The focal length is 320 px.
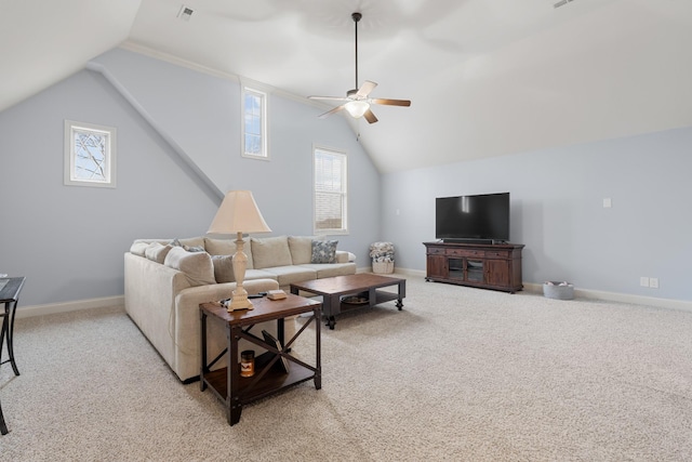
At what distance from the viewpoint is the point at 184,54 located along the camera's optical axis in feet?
14.8

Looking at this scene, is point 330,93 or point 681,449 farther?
point 330,93

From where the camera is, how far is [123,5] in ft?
10.6

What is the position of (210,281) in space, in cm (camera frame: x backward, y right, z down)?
(-240, -100, 38)

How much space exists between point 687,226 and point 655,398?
328 centimetres

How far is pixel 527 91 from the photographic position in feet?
15.3

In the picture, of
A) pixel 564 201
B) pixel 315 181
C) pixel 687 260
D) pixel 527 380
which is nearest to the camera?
pixel 527 380

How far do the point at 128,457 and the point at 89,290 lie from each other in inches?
139

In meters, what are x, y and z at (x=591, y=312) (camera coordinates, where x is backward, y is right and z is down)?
(-4.00, 3.04, 1.00)

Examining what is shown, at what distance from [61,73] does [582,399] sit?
5825 mm

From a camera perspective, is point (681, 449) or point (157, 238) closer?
point (681, 449)

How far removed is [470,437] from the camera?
1.66 metres

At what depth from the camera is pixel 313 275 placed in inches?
178

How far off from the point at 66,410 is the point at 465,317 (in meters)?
3.59

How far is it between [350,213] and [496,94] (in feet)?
11.4

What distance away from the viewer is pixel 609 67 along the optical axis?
13.0 ft

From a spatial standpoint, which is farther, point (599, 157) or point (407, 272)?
point (407, 272)

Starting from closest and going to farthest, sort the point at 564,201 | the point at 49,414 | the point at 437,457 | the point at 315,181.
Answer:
the point at 437,457 → the point at 49,414 → the point at 564,201 → the point at 315,181

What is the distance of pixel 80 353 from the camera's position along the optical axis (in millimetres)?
2773

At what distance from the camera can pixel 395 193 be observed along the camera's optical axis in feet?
24.3

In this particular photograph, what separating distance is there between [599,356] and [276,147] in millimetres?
5176

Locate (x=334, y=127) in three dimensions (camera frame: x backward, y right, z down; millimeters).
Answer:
(-6660, -233, -2132)

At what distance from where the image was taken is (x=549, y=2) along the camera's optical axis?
333 cm
